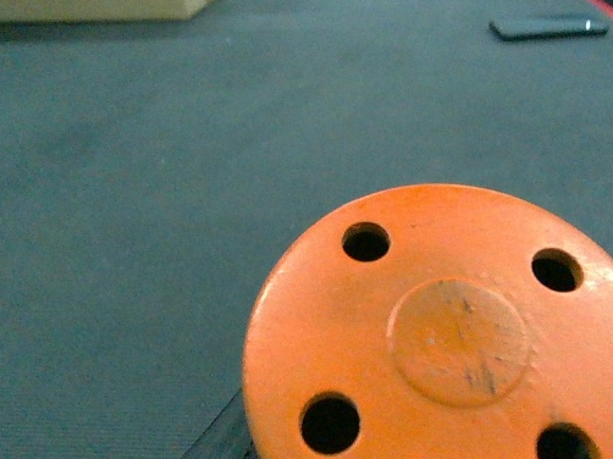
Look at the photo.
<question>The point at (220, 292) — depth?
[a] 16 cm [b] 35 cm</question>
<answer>b</answer>
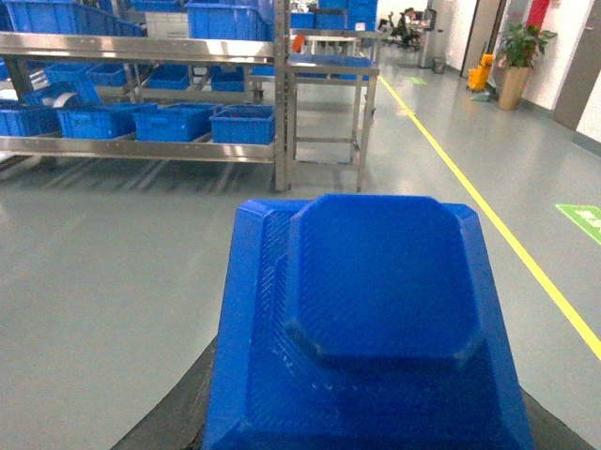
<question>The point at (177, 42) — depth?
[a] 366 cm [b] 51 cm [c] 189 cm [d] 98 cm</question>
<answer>c</answer>
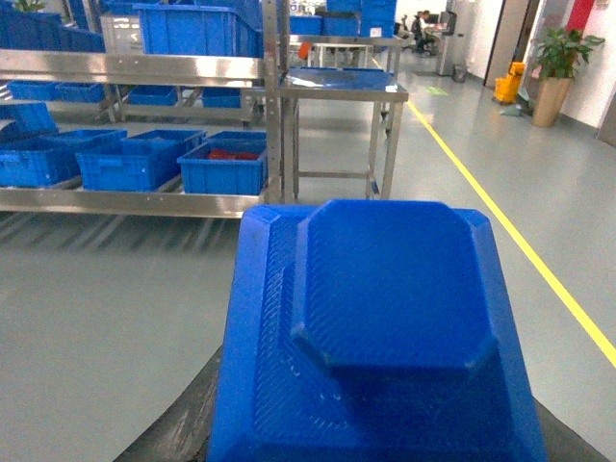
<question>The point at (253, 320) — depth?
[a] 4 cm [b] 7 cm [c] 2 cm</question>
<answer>b</answer>
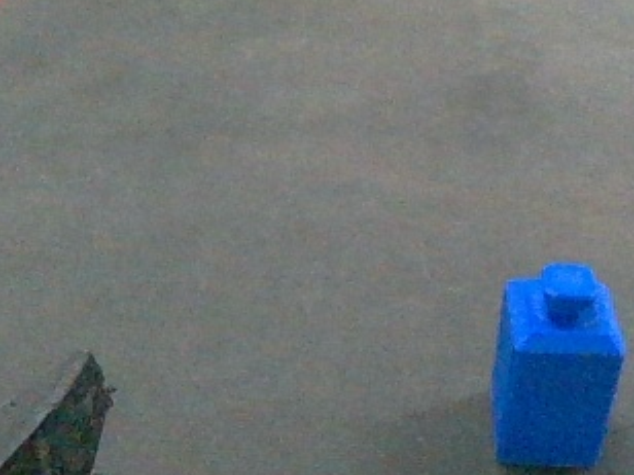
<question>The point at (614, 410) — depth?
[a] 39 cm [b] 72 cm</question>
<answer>a</answer>
